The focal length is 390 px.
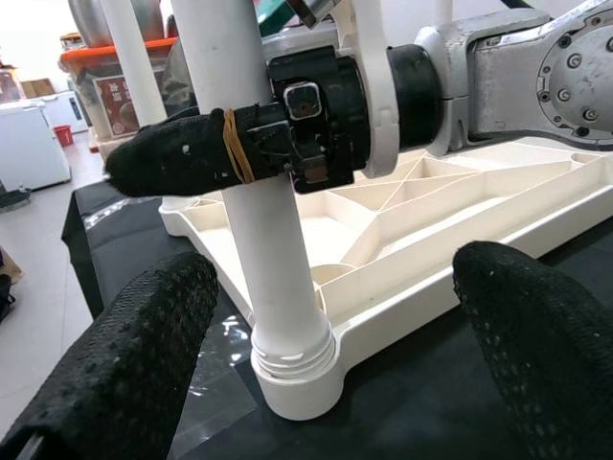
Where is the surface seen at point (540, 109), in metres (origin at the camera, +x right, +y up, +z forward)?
(0.096, 0.050, 0.159)

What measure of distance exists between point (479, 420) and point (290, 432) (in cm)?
10.4

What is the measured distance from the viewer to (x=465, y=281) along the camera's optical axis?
3.75 inches

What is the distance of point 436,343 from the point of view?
259 millimetres

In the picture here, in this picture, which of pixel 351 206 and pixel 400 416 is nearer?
pixel 400 416

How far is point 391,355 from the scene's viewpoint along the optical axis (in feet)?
0.845

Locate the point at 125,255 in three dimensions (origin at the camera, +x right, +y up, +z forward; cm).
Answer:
(-22.1, -3.0, 47.0)

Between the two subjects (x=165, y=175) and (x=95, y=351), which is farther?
(x=165, y=175)

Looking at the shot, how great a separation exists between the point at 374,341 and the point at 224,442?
0.355 ft

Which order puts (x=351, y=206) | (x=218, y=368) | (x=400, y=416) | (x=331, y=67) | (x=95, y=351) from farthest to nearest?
(x=351, y=206) → (x=218, y=368) → (x=400, y=416) → (x=331, y=67) → (x=95, y=351)

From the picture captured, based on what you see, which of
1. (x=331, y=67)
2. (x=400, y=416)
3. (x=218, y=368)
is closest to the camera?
(x=331, y=67)

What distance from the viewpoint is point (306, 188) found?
6.48 inches

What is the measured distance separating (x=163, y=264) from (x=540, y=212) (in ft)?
1.182

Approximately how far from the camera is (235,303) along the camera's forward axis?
332mm

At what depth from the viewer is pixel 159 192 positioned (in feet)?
0.519

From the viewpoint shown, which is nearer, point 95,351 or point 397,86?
point 95,351

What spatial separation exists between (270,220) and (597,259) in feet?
0.916

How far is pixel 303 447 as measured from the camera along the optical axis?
0.213 m

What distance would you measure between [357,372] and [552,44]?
7.94 inches

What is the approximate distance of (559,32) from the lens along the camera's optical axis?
147 millimetres

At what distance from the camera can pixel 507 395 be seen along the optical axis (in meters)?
0.079

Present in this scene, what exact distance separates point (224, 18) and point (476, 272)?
0.129m

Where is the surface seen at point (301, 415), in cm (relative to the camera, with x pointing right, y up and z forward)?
(-0.4, -10.5, 22.1)
